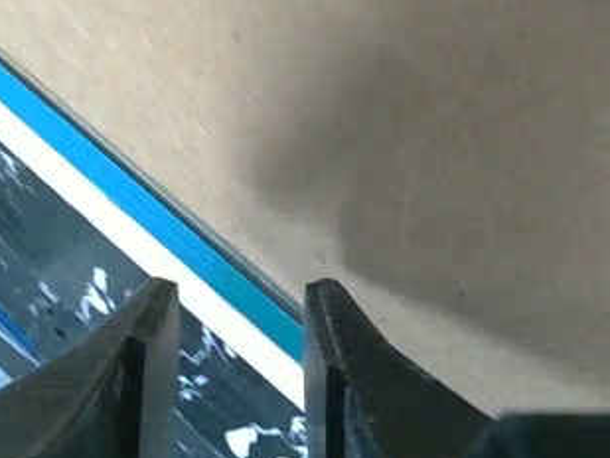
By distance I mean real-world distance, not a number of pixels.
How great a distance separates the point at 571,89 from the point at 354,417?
4.9cm

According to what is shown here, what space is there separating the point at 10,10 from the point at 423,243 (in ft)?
0.33

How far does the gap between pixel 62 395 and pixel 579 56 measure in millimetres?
71

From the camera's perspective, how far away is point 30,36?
0.18 meters

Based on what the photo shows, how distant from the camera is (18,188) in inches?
10.19

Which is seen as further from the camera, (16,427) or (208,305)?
(208,305)

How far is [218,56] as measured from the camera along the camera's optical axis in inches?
5.64

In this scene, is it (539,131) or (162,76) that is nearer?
(539,131)

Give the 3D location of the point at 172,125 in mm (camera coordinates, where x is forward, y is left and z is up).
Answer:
(165, 26, 20)

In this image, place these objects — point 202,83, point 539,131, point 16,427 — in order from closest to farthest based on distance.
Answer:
point 16,427 → point 539,131 → point 202,83

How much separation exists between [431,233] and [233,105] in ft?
0.13

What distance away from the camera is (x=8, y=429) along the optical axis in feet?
0.27

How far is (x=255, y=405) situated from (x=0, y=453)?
17.5 centimetres

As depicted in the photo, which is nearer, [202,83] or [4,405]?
[4,405]

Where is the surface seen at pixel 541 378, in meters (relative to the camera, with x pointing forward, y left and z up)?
(0.145, -0.039, -0.025)

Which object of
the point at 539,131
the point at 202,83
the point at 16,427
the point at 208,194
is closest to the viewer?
the point at 16,427

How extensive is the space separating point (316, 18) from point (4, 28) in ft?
0.29

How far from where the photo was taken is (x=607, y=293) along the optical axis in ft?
0.41

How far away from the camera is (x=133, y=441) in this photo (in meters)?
0.12

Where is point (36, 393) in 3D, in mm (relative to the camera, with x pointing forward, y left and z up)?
(92, 29, -18)

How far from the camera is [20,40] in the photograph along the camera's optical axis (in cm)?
18.0

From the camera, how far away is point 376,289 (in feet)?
0.52

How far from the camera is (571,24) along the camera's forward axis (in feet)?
0.33
